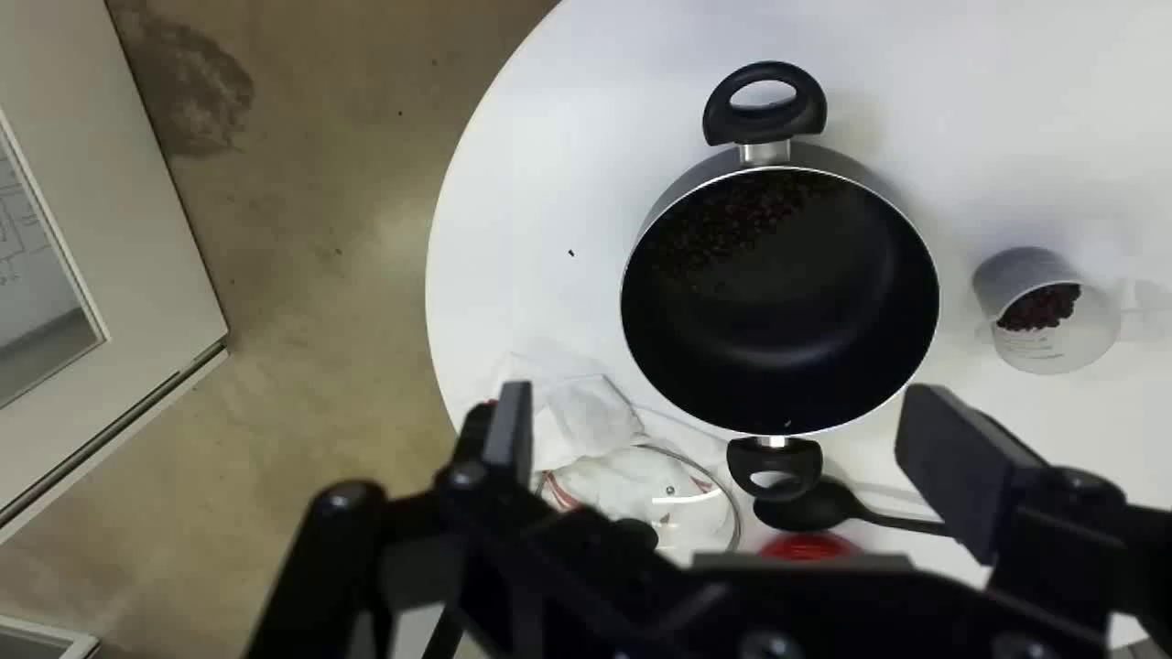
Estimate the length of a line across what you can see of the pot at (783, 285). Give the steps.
Actual size ~ 25.9 cm
Edge pixels: (652, 382), (882, 184)
Size in the image = sqrt((882 - 652)**2 + (382 - 184)**2) = 303 px
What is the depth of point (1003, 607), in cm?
7.9
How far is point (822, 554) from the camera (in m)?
0.77
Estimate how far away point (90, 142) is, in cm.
150.9
